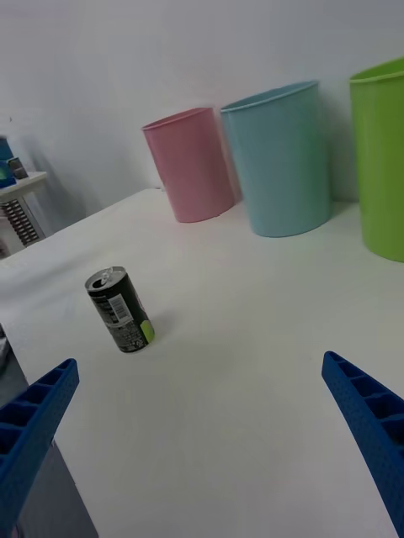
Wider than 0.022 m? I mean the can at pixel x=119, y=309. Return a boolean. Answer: True
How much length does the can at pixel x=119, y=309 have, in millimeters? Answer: Around 112 mm long.
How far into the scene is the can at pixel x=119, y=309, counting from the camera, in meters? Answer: I'd estimate 0.392 m.
